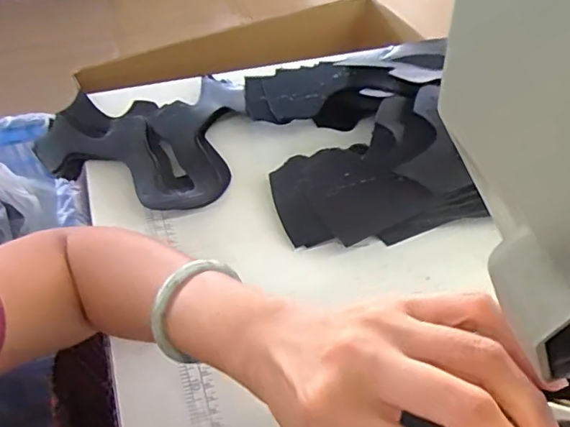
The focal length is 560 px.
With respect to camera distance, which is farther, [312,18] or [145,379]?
[312,18]

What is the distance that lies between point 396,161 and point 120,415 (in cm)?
31.6

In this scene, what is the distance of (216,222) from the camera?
533 mm

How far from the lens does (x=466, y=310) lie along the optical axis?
20.3 cm

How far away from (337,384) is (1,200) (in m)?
0.72

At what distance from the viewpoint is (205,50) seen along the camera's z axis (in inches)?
42.98

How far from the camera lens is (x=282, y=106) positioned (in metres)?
0.59

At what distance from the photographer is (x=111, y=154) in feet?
1.83

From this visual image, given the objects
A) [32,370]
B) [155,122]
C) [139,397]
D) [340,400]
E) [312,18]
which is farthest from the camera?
[312,18]

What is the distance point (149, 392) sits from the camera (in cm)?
41.4

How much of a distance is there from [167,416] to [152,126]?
0.30 m

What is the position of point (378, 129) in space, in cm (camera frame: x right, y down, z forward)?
(9.4, -8.4, 55.4)

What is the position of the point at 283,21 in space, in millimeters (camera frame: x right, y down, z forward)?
(-4, -386, 1120)

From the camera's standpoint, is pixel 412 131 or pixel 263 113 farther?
pixel 263 113

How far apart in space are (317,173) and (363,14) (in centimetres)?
74.4

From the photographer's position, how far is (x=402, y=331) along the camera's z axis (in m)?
0.20

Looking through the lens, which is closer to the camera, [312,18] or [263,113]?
[263,113]

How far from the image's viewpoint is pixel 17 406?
682 millimetres

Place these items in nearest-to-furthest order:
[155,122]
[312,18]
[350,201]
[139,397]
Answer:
[139,397], [350,201], [155,122], [312,18]

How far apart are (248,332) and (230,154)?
341 mm

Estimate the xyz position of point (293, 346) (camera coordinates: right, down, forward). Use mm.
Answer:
(3, 56, 235)

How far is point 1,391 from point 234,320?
1.701ft

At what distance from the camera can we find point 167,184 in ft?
1.74
